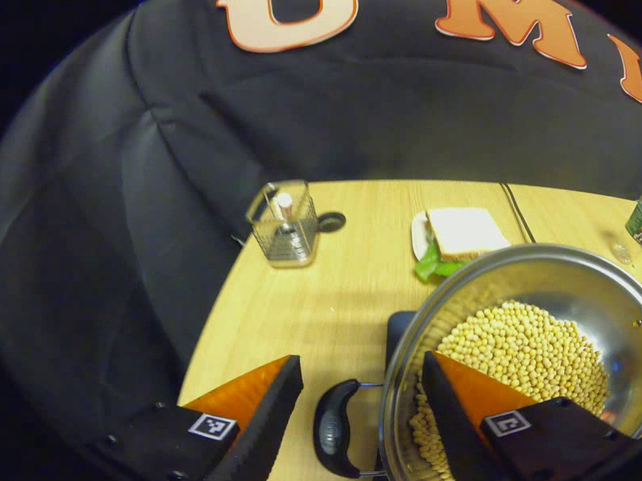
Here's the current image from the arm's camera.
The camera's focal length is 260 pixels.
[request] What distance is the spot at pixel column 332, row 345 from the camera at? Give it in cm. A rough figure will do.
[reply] 29 cm
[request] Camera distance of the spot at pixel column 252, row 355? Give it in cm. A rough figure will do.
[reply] 30 cm
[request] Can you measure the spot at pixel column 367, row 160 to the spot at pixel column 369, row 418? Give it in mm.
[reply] 497 mm
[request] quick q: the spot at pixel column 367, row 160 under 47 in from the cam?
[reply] Yes
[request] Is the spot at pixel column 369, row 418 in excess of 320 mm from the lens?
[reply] No
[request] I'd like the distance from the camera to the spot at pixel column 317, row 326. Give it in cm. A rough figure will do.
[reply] 31 cm
